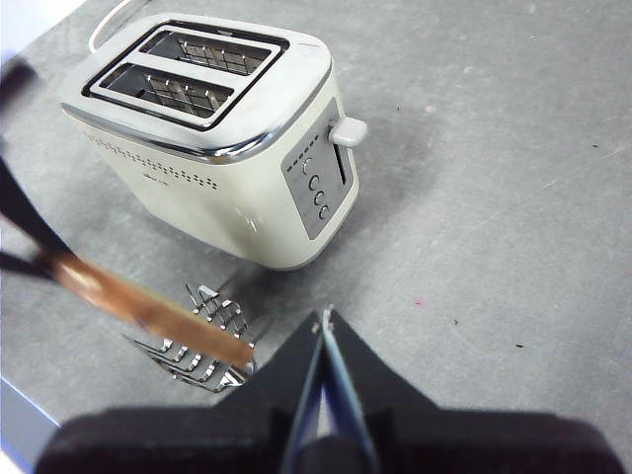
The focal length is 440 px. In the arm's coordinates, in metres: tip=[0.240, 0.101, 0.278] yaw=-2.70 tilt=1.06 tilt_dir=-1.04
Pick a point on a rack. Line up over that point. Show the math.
Rack: pixel (210, 371)
Going straight down, the gripper lands: below the picture
Offset right in the picture ≈ -0.145 m
Offset up in the picture ≈ 0.105 m
Picture right, in the arm's axes = (cos(yaw), sin(yaw)) = (cos(-2.70), sin(-2.70)) = (-0.904, -0.427)
Picture up, in the arm's axes = (-sin(yaw), cos(yaw)) = (0.427, -0.904)
Move = offset right · picture right + offset up · picture up = -0.145 · (-0.904, -0.427) + 0.105 · (0.427, -0.904) = (0.176, -0.033) m
Goal = tip + move = (0.240, 0.101) + (0.176, -0.033) = (0.416, 0.068) m
Length of the move = √(0.176² + (-0.033)²) = 0.179 m
Lined up already (within 0.02 m)? 0.179 ≥ 0.02, so no
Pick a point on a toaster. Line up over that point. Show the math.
Toaster: pixel (227, 149)
Going straight down, the gripper lands: below the picture
Offset right in the picture ≈ -0.083 m
Offset up in the picture ≈ 0.190 m
Picture right, in the arm's axes = (cos(yaw), sin(yaw)) = (cos(-2.70), sin(-2.70)) = (-0.904, -0.427)
Picture up, in the arm's axes = (-sin(yaw), cos(yaw)) = (0.427, -0.904)
Move = offset right · picture right + offset up · picture up = -0.083 · (-0.904, -0.427) + 0.190 · (0.427, -0.904) = (0.156, -0.136) m
Goal = tip + move = (0.240, 0.101) + (0.156, -0.136) = (0.396, -0.035) m
Length of the move = √(0.156² + (-0.136)²) = 0.207 m
Lined up already (within 0.02 m)? 0.207 ≥ 0.02, so no
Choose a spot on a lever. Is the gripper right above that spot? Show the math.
Lever: pixel (348, 130)
Going straight down, the gripper lands: below the picture
Offset right in the picture ≈ 0.000 m
Offset up in the picture ≈ 0.241 m
Picture right, in the arm's axes = (cos(yaw), sin(yaw)) = (cos(-2.70), sin(-2.70)) = (-0.904, -0.427)
Picture up, in the arm's axes = (-sin(yaw), cos(yaw)) = (0.427, -0.904)
Move = offset right · picture right + offset up · picture up = 0.000 · (-0.904, -0.427) + 0.241 · (0.427, -0.904) = (0.103, -0.218) m
Goal = tip + move = (0.240, 0.101) + (0.103, -0.218) = (0.343, -0.117) m
Length of the move = √(0.103² + (-0.218)²) = 0.241 m
Lined up (within 0.02 m)? 0.241 ≥ 0.02, so no
